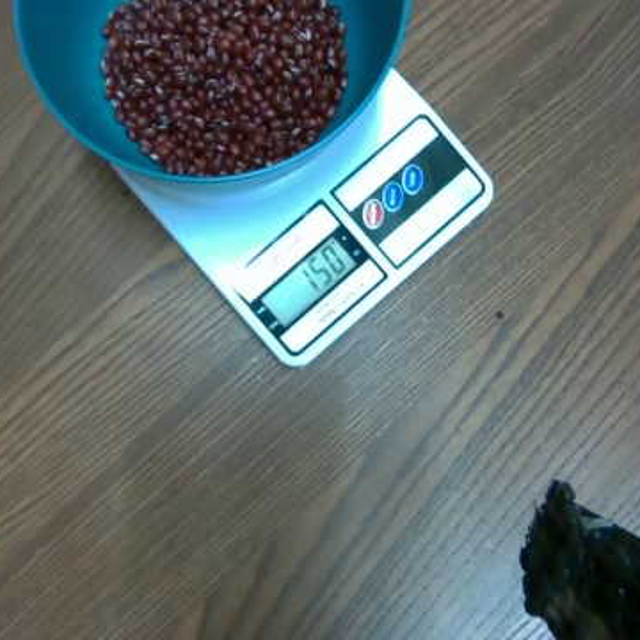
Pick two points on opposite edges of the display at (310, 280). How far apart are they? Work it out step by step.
Physical size ~ 5.2 cm
Opposite edges: (272, 314), (345, 251)
Size in pixels = sqrt((345 - 272)**2 + (314 - 251)**2) = 96 px
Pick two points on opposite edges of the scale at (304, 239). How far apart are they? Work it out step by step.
Physical size ~ 15.2 cm
Opposite edges: (206, 273), (417, 93)
Size in pixels = sqrt((417 - 206)**2 + (273 - 93)**2) = 277 px
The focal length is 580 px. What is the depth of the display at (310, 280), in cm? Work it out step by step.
Distance from the camera = focal length * physical size / size in pixels = 580 * 5.2 / 96 = 31.4 cm
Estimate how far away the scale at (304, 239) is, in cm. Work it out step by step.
Distance from the camera = focal length * physical size / size in pixels = 580 * 15.2 / 277 = 31.8 cm
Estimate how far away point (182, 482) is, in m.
0.33
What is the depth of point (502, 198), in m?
0.33
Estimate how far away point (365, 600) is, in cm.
31.5
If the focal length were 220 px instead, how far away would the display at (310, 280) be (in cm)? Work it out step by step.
Distance from the camera = focal length * physical size / size in pixels = 220 * 5.2 / 96 = 11.9 cm
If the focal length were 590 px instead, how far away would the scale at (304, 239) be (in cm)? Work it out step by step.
Distance from the camera = focal length * physical size / size in pixels = 590 * 15.2 / 277 = 32.4 cm
